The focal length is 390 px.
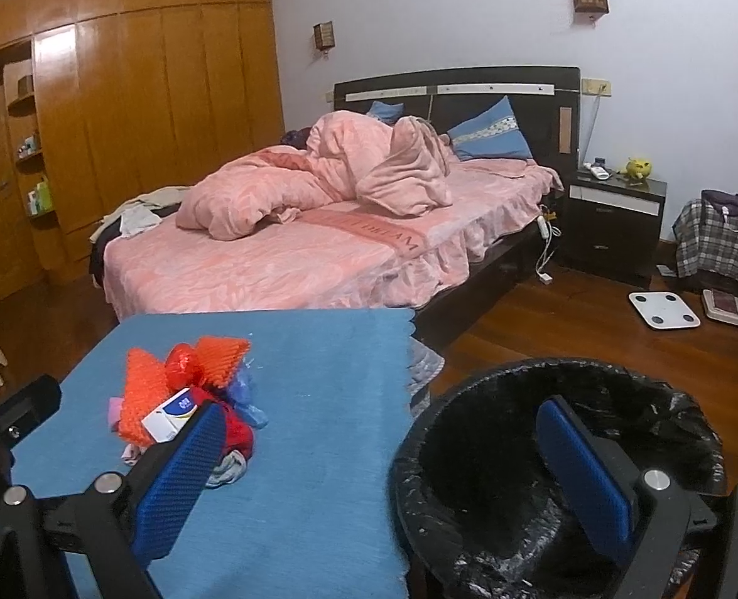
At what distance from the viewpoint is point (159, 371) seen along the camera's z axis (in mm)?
414

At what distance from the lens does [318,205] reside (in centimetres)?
141.0

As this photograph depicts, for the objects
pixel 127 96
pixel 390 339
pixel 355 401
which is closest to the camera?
pixel 355 401

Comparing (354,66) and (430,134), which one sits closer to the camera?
(430,134)

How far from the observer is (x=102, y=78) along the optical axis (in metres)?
2.12

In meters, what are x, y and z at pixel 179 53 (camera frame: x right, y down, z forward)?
(-1.641, -2.088, 2.515)

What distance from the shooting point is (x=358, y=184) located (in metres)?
1.21

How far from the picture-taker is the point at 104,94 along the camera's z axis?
219.3 cm

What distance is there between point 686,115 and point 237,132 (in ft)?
11.47

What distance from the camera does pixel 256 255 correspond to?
3.452 feet

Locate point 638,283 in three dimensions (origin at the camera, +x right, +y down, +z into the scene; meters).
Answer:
(1.288, -0.070, 1.524)

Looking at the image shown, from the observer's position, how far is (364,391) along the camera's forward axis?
470 mm

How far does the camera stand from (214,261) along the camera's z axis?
104.9cm

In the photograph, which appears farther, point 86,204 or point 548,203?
point 86,204

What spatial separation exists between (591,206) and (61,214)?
11.593 feet

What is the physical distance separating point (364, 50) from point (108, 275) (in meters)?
2.38

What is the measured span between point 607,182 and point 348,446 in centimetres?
171.2

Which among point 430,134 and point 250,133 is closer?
point 430,134

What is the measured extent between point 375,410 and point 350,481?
10.5 cm

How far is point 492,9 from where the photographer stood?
173.2cm

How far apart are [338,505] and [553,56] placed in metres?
2.27

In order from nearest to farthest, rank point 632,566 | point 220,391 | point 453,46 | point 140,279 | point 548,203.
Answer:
point 632,566
point 220,391
point 140,279
point 548,203
point 453,46

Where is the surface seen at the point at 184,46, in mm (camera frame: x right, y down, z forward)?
(-1611, -2159, 2524)
